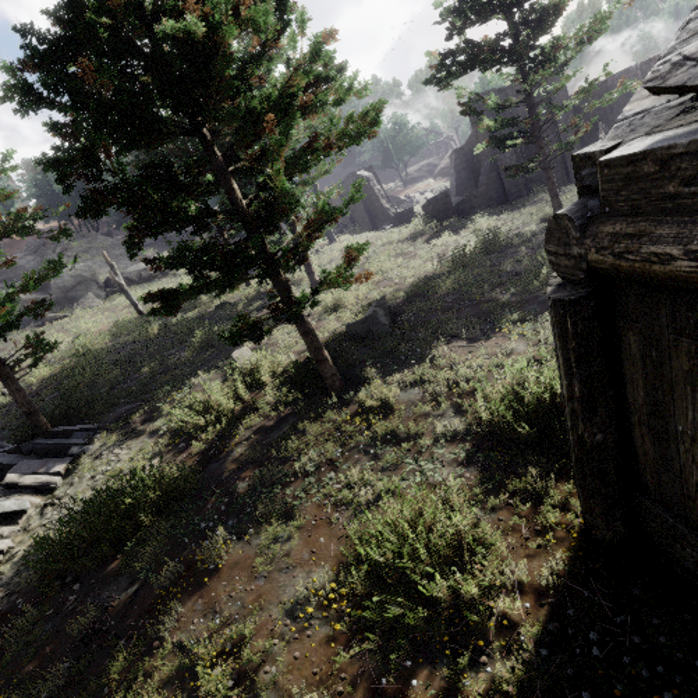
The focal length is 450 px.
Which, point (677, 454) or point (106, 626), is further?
point (106, 626)

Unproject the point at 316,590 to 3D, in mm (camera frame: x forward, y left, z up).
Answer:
(4937, 348, -2712)

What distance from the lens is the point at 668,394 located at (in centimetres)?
309

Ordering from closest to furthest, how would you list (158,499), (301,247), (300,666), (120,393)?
1. (300,666)
2. (158,499)
3. (301,247)
4. (120,393)

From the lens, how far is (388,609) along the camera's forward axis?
4287mm

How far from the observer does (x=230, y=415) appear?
10.1 meters

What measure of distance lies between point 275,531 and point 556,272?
4659 mm

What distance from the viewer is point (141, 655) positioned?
511cm

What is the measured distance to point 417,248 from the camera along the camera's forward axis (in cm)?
2114

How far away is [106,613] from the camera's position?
6045 millimetres

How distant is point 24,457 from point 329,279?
915cm

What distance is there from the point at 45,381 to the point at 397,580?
21.5 metres

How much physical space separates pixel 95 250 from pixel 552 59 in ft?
217

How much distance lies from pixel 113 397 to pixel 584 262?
1438cm

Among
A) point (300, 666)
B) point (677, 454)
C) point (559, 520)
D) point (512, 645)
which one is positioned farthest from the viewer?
point (559, 520)

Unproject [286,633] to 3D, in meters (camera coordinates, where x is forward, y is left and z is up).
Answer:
(4.53, 0.64, -2.94)

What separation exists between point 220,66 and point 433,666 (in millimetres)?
7405

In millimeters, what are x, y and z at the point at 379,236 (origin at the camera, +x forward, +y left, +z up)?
(26497, -1885, 6623)

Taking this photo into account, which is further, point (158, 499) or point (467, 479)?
point (158, 499)

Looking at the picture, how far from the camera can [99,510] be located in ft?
24.1

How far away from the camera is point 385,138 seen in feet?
170

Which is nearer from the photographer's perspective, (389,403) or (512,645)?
(512,645)

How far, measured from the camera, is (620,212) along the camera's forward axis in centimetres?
288
